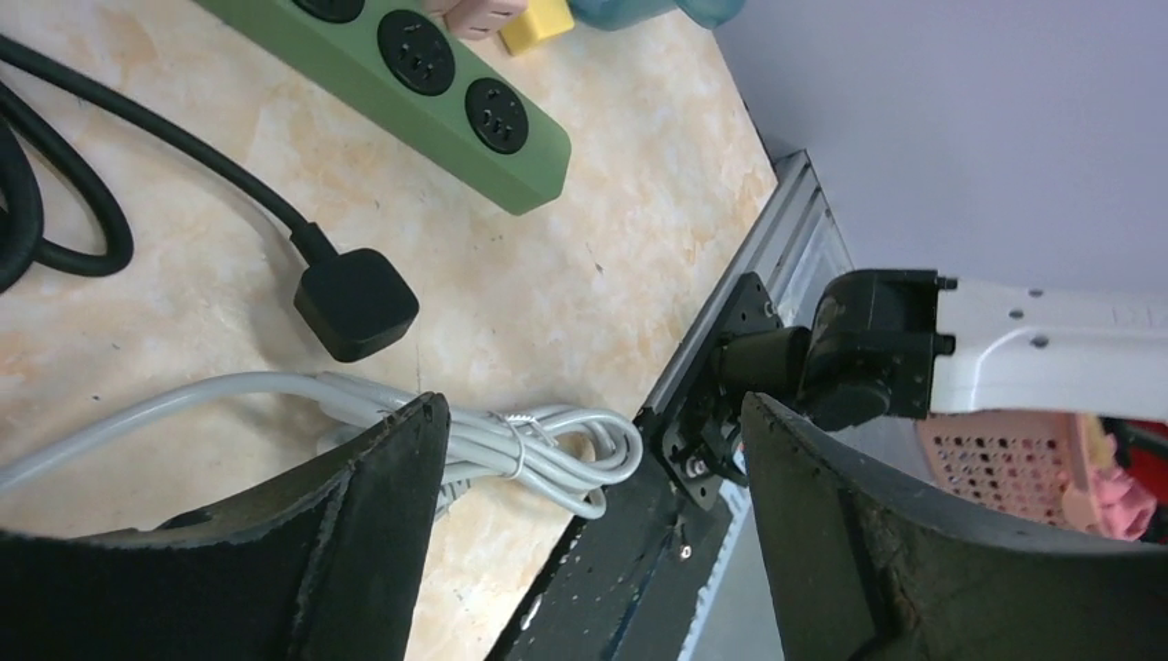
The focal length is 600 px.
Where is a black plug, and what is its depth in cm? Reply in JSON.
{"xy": [354, 302], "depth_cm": 21.2}
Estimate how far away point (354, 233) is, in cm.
25.3
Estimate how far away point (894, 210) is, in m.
0.634
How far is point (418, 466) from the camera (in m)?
0.123
